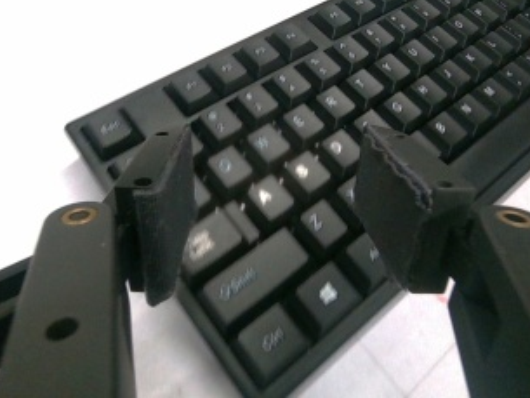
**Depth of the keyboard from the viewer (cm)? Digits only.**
18.3

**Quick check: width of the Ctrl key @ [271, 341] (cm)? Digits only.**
2.0

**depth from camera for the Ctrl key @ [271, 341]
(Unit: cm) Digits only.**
11.7

